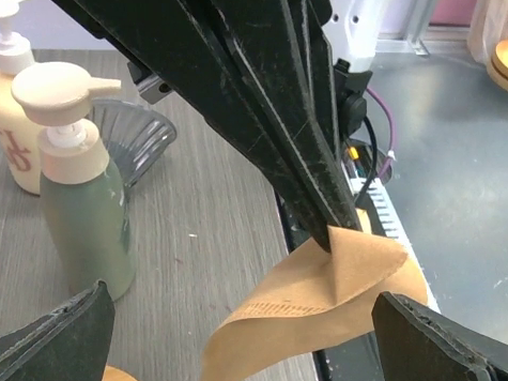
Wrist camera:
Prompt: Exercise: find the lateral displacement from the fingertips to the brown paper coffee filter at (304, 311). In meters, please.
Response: 0.017 meters to the right, approximately.

